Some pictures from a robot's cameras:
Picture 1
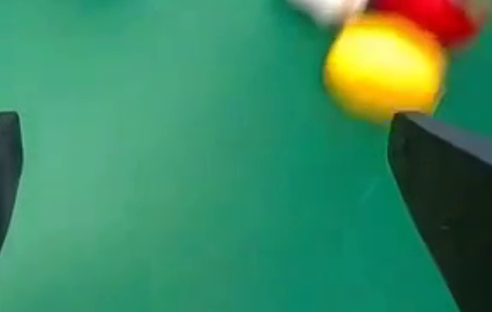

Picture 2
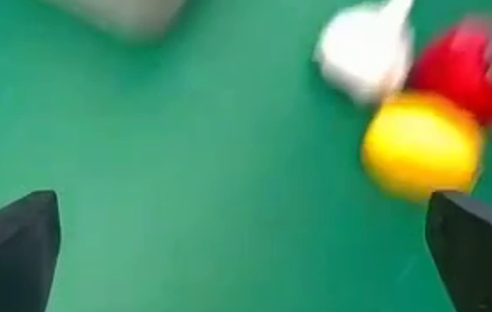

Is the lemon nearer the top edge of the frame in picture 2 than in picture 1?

no

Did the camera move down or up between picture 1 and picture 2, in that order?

up

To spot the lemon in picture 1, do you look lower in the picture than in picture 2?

no

